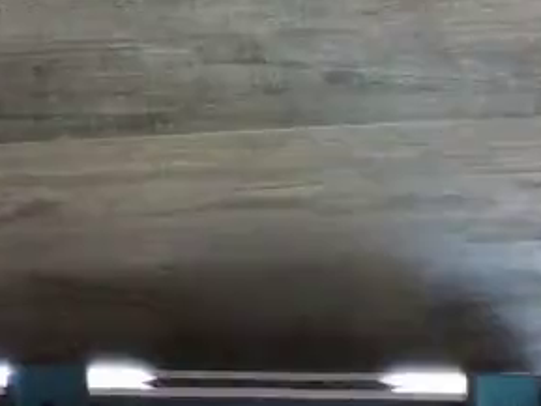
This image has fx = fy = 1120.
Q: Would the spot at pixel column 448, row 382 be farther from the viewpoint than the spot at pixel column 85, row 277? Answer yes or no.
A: no
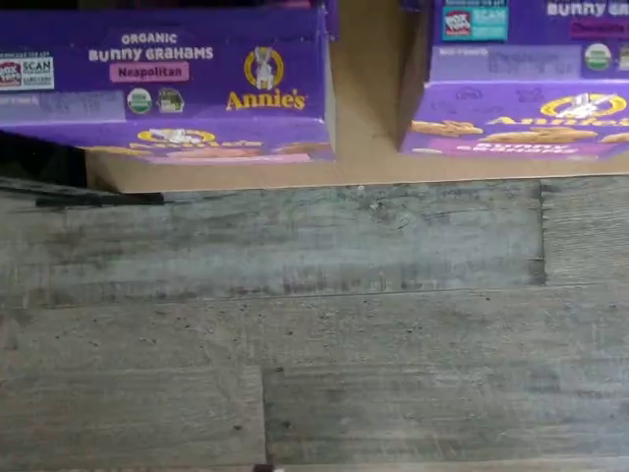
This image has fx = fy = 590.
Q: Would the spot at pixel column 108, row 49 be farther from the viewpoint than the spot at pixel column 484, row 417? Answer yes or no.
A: no
